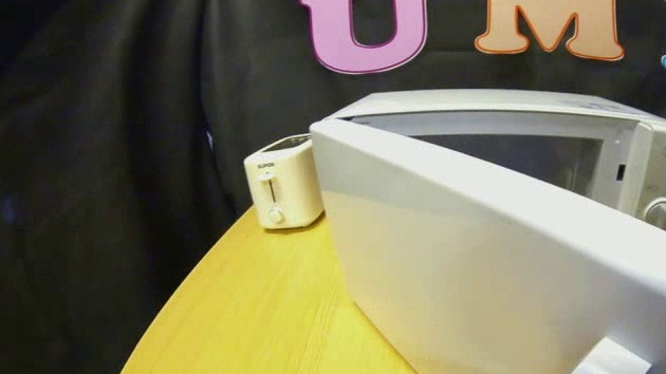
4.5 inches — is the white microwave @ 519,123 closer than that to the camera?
no

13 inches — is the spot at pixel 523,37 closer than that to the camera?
no

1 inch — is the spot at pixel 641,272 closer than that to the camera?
no

